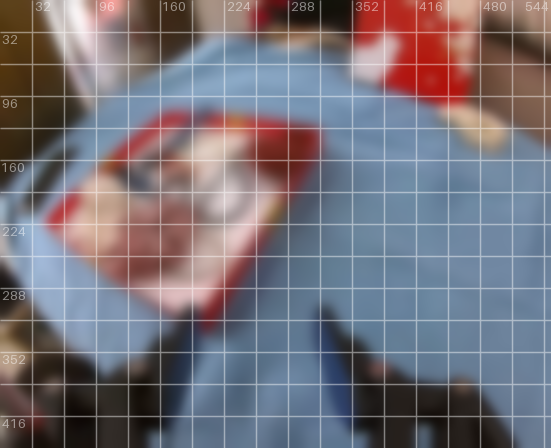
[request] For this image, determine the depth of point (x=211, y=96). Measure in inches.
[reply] 20.0 inches
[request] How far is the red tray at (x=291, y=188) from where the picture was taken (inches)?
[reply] 11.3 inches
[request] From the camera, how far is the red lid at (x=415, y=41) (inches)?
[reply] 15.9 inches
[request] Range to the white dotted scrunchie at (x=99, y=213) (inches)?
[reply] 10.6 inches
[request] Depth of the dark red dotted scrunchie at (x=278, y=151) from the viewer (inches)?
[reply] 11.2 inches
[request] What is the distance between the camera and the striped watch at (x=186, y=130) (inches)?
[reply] 15.5 inches
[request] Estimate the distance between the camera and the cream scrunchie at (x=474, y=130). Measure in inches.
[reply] 13.5 inches
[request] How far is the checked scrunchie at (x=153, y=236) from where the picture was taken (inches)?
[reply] 8.9 inches
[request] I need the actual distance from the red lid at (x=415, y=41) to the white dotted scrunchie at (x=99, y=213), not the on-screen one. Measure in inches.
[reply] 22.2 inches
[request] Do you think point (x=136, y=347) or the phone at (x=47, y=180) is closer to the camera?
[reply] Point (x=136, y=347)
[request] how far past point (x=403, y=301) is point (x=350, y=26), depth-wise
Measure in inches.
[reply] 14.7 inches
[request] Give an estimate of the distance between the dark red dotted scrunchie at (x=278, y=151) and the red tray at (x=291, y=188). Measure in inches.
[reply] 1.5 inches
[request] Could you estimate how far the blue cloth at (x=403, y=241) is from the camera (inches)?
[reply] 10.2 inches
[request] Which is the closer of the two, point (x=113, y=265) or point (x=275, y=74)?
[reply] Point (x=113, y=265)
